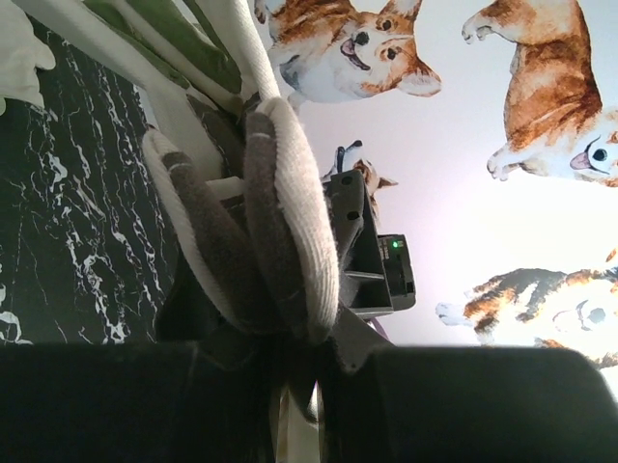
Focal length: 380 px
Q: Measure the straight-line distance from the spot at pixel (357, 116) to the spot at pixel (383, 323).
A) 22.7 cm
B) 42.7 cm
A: B
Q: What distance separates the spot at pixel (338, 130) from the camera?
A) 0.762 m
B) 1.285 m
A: A
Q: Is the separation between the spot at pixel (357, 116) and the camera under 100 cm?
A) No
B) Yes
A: B
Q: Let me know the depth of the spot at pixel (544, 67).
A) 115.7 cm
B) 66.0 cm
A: B
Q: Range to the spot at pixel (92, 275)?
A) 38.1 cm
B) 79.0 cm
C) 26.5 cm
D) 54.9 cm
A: D
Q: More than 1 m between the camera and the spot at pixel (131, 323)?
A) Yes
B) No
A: B
